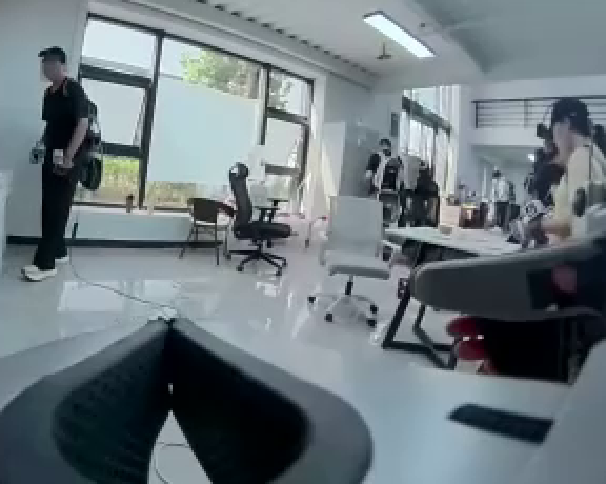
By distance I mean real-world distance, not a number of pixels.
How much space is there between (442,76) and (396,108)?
102.3 centimetres

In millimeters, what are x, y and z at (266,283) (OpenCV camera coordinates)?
(-321, 376, 2981)

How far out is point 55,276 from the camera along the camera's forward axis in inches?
73.85

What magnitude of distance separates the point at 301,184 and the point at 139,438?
191.21 inches

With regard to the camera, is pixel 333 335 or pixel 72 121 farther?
pixel 333 335

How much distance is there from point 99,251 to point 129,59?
215.1cm

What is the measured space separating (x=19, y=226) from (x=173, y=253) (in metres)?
1.626

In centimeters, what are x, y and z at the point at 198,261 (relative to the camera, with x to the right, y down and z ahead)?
(-103.0, 22.8, 316.5)

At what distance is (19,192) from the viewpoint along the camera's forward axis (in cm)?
203.3

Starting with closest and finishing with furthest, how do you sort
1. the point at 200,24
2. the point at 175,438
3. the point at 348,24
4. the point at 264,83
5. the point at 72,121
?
1. the point at 175,438
2. the point at 72,121
3. the point at 200,24
4. the point at 348,24
5. the point at 264,83

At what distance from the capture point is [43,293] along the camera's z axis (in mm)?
1600

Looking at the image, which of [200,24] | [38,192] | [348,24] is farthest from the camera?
[348,24]

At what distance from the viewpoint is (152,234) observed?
124.99 inches

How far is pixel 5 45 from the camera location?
1.541 meters

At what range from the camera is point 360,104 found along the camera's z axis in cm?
517.8

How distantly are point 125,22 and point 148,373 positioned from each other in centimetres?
383.8

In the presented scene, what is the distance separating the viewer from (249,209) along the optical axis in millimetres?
3404

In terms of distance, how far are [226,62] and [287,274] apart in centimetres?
272.3

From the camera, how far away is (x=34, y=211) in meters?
2.188

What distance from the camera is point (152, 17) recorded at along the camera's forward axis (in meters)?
2.569

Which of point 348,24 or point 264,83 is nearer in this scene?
point 348,24

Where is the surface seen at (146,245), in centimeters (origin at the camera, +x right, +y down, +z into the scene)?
(-164.8, 8.3, 316.4)

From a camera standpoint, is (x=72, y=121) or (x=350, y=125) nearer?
(x=72, y=121)
